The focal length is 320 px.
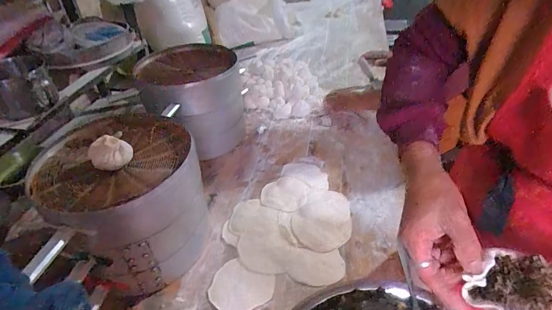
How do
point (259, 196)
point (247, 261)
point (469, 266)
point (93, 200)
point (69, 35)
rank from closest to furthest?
point (469, 266) → point (93, 200) → point (247, 261) → point (259, 196) → point (69, 35)

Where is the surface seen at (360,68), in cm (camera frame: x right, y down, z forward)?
(36.3, -37.5, 139.1)

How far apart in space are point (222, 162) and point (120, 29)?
538 millimetres

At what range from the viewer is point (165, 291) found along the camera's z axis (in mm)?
632

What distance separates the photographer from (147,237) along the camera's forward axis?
54.6cm

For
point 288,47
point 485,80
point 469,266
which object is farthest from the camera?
point 288,47

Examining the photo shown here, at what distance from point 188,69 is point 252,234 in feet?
1.78

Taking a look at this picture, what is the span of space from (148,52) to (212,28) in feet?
4.22

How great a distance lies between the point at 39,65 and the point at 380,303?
2.629ft

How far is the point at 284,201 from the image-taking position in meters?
0.78

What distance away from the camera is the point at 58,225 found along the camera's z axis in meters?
0.49

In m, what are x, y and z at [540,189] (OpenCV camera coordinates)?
(0.324, 0.043, 0.394)

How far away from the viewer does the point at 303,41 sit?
179.6cm

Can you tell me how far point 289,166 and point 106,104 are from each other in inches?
29.12

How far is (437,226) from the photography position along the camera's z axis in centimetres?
33.1

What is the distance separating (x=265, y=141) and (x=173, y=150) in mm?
425

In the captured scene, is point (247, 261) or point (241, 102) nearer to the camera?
point (247, 261)

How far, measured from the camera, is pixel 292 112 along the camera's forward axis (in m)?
1.14

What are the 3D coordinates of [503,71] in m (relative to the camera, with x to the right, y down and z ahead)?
(0.281, -0.103, 0.399)

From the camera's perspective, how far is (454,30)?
45.1 cm

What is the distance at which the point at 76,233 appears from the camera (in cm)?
49.9

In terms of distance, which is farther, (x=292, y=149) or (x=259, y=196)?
(x=292, y=149)

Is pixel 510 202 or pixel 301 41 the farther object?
pixel 301 41
